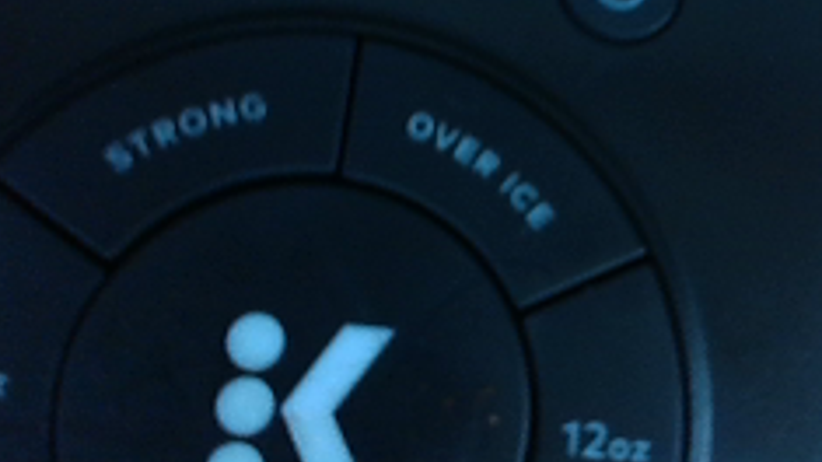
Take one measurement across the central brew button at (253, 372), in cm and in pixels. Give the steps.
True size ≈ 3.8 cm
Edges: (64, 372), (526, 372)
Apparent size = 526 - 64 = 462 px
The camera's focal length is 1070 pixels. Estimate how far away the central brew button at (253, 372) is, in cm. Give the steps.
Distance from the camera = focal length · true size / apparent size = 1070 · 3.8 / 462 = 8.8 cm
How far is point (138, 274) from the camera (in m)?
0.090
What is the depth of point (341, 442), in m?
0.090
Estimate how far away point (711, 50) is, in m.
0.103
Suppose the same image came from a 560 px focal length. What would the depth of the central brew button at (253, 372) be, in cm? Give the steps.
Distance from the camera = focal length · true size / apparent size = 560 · 3.8 / 462 = 4.6 cm
